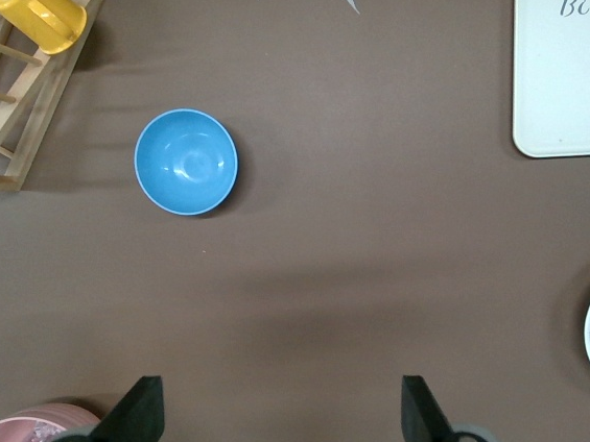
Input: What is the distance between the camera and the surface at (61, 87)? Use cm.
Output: 57.3 centimetres
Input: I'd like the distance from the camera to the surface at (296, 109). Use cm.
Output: 55.7 centimetres
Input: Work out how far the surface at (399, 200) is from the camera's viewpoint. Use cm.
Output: 55.6 centimetres
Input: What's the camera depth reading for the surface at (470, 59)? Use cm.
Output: 53.0 centimetres
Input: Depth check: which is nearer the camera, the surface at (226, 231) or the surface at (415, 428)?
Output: The surface at (415, 428)
